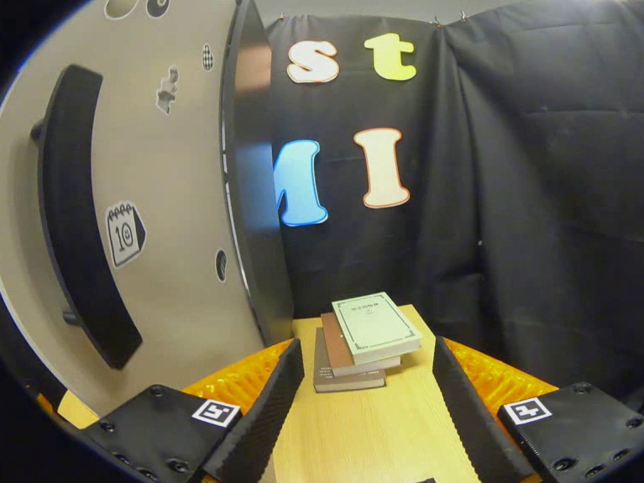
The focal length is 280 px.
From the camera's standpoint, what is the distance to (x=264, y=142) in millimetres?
525

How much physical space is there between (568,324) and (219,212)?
906mm

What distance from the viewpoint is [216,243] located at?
0.306 metres

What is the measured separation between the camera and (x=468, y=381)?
0.086 meters

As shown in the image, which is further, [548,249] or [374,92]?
[374,92]

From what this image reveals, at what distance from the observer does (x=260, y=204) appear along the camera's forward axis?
0.475 metres

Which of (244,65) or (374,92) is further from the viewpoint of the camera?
(374,92)

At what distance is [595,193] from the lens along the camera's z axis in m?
0.396

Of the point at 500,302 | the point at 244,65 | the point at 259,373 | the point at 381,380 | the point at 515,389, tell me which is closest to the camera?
the point at 515,389

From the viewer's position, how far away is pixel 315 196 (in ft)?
2.705

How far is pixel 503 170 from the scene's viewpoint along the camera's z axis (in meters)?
0.663

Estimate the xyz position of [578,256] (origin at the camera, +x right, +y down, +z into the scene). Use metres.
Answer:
(0.672, 0.055, 0.469)

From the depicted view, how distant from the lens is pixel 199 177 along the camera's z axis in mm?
265

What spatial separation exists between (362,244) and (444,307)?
422mm

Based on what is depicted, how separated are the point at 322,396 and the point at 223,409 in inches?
23.25

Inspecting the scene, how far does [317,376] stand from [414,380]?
23.1 centimetres

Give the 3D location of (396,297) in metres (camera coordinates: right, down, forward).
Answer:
(0.270, 0.238, 0.944)

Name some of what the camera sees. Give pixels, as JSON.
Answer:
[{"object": "door", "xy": [105, 202]}]
